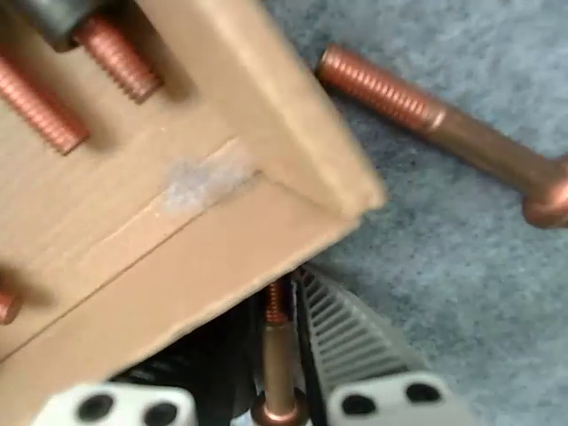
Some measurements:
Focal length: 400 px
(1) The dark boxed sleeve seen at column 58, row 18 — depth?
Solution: 0.076 m
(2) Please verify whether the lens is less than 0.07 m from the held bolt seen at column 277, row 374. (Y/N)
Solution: N
